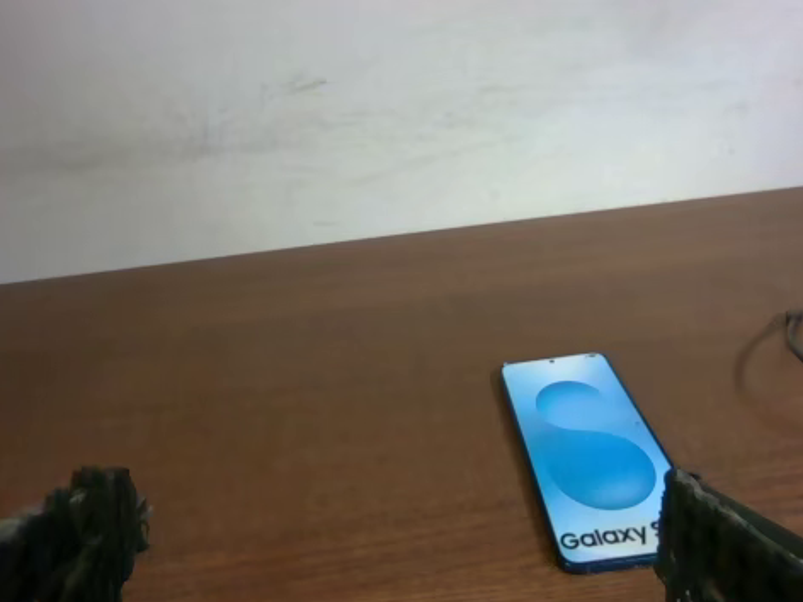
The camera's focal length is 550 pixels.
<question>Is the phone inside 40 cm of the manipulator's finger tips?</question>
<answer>yes</answer>
